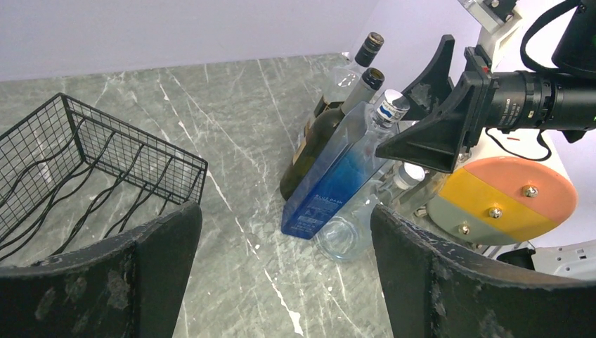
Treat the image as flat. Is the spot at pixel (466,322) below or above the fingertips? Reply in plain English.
In the image, the spot at pixel (466,322) is below the fingertips.
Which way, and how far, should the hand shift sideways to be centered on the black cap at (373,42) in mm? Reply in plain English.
It comes to 124 millimeters to the right.
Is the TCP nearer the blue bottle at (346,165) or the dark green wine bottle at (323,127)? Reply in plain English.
Should be the blue bottle.
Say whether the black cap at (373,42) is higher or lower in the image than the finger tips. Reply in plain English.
In the image, the black cap at (373,42) appears higher than the finger tips.
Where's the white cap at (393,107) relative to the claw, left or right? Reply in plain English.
Right!
